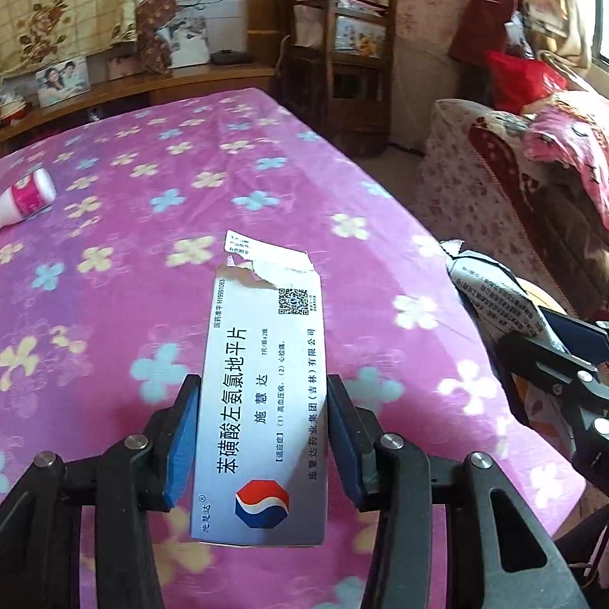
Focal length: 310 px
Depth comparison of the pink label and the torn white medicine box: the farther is the pink label.
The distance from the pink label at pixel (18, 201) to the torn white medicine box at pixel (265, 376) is 14 inches.
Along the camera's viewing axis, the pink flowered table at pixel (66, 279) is 9 inches out.
